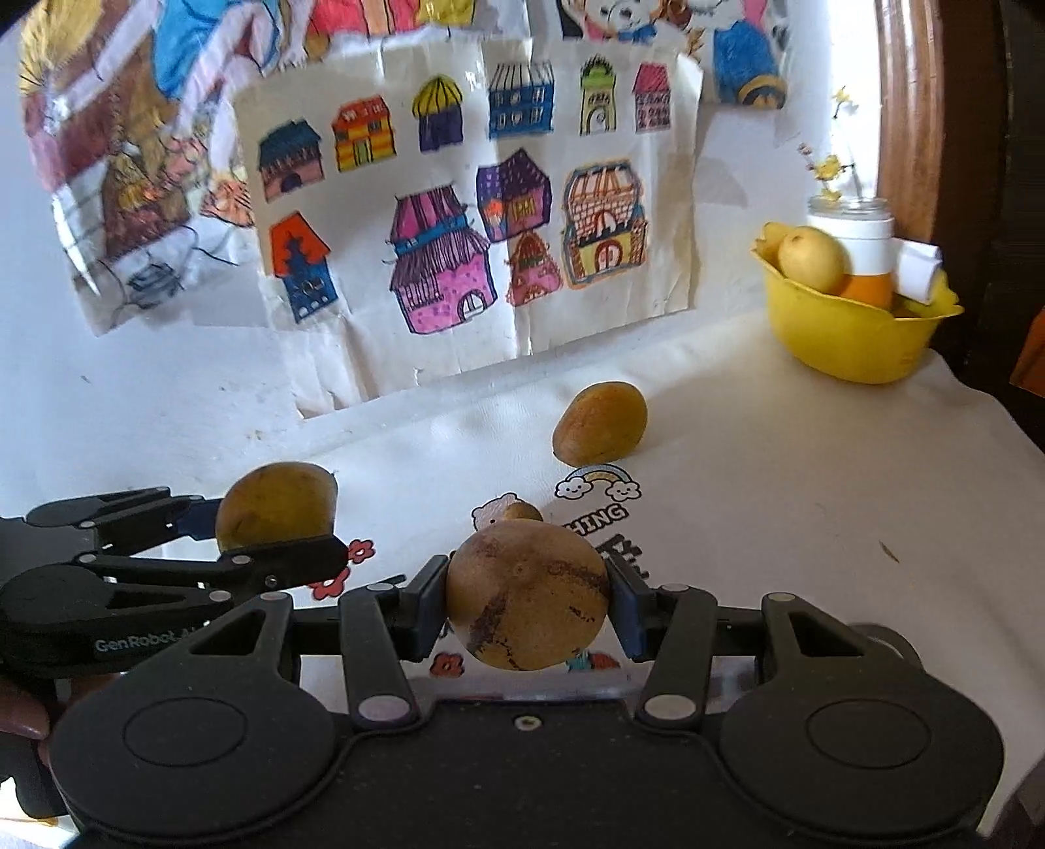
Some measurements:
If the photo were rotated 90 degrees counterclockwise, would the round brown mottled fruit at <528, 598> appear below or above the white jar?
=> below
After a quarter turn clockwise of the image, which of the round brown mottled fruit at <528, 598> or the white jar lies closer to the right edge?
=> the white jar
For the white jar to have a larger x coordinate than the round brown mottled fruit at <528, 598>, which way must the x-axis increase across the image: right or left?
=> right
For a time-of-flight sensor at the lens, would the white jar or the round brown mottled fruit at <528, 598> return its echo later? Answer the round brown mottled fruit at <528, 598> or the white jar.
=> the white jar
Would a camera move just long enough to touch the white jar be too short to touch the round brown mottled fruit at <528, 598>?
=> no
